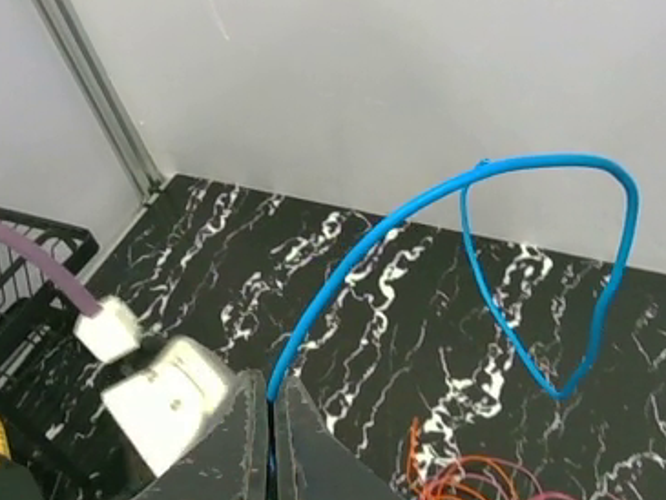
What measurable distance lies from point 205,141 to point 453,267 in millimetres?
360

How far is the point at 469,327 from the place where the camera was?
29.03 inches

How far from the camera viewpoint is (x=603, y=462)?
2.017ft

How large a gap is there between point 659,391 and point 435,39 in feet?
1.22

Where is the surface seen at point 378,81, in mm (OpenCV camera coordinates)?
(43, -165, 719)

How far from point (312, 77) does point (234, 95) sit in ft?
0.40

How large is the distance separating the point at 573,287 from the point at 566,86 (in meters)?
0.22

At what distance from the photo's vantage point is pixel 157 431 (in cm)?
27.3

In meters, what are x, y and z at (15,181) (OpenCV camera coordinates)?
(-0.387, -0.084, 0.848)

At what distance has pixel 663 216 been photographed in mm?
686

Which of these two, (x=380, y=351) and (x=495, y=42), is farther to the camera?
(x=380, y=351)

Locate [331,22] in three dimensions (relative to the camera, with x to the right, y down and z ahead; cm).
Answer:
(-0.3, -21.3, 69.0)

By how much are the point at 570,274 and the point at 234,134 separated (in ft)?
1.39

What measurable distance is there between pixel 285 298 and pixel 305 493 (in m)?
0.73

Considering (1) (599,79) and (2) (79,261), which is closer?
(2) (79,261)

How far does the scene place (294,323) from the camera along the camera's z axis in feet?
2.57

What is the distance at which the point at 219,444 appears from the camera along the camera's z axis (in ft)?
0.33

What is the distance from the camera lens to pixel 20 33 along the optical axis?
2.671 feet

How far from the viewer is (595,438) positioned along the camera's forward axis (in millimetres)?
630

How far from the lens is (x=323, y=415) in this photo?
700mm

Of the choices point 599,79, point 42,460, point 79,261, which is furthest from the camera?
point 42,460

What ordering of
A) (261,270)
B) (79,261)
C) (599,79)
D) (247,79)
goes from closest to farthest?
(79,261)
(599,79)
(247,79)
(261,270)

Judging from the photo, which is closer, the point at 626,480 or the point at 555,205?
the point at 626,480
